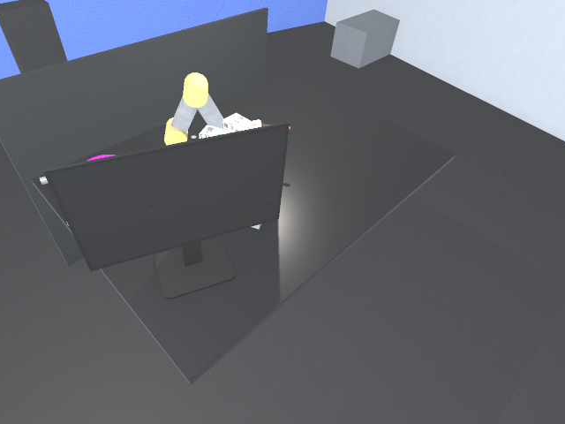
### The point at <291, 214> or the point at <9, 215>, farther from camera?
My answer is the point at <9, 215>.

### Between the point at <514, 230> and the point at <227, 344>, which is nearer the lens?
That would be the point at <227, 344>.

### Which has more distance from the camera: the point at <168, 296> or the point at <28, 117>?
The point at <28, 117> is farther.

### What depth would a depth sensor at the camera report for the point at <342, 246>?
Looks like 1.24m.

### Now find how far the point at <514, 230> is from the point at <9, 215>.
~3.09m

